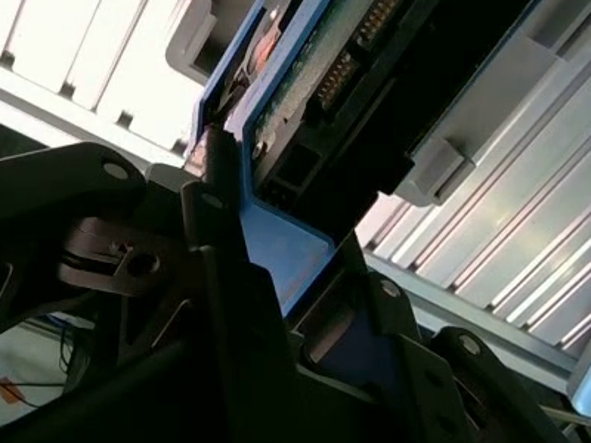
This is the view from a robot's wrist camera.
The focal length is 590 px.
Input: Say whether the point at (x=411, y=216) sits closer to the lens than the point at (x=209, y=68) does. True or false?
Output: False
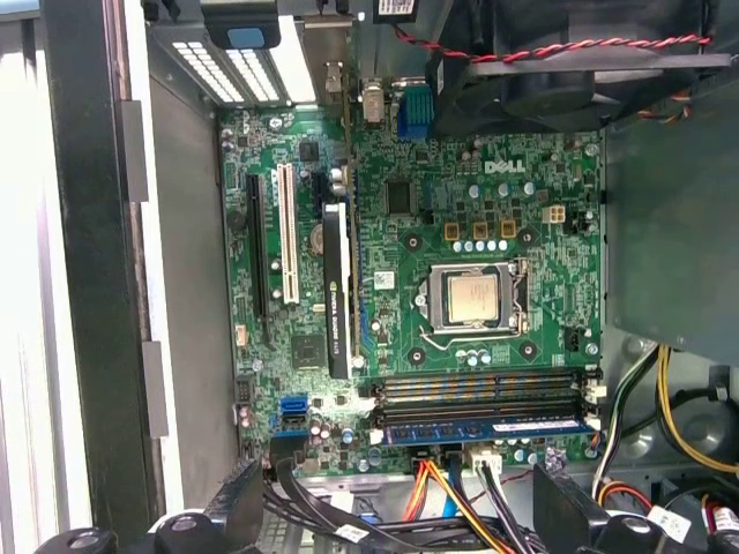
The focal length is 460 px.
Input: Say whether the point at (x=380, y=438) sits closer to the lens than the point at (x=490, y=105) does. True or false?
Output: False
